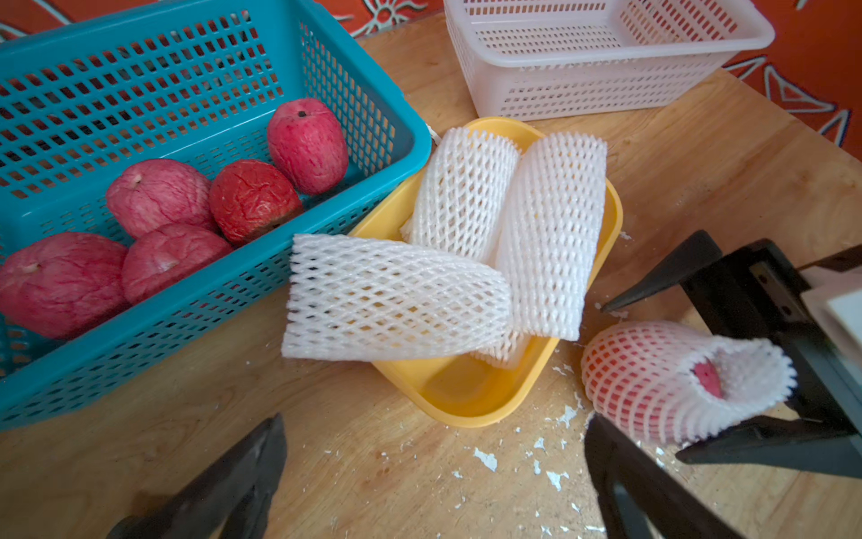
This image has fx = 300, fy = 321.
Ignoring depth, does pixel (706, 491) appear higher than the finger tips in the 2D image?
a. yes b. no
b
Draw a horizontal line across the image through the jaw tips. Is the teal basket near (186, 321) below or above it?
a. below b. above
b
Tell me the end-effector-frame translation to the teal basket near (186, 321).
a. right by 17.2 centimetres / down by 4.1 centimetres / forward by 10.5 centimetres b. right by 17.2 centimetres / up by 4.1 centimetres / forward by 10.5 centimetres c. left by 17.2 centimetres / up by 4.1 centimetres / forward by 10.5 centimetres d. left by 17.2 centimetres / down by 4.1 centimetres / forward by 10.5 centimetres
d
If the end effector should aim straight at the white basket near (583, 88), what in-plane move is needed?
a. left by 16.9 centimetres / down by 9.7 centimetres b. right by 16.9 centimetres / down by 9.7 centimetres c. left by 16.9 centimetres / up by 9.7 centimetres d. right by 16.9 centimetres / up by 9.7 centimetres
d
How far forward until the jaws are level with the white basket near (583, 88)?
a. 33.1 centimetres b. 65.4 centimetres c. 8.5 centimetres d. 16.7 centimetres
a
